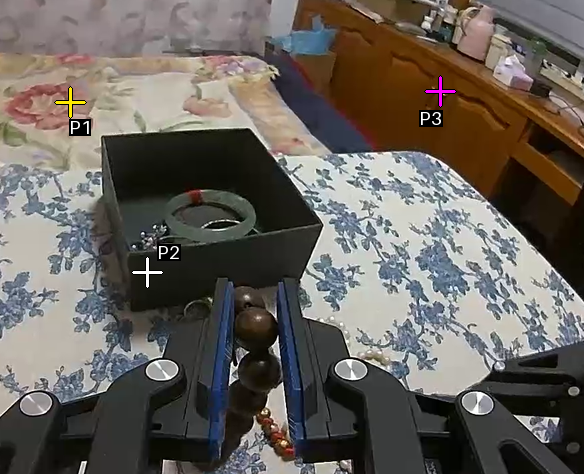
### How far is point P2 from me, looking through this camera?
225 mm

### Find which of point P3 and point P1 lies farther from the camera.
point P3

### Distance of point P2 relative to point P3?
1517 mm

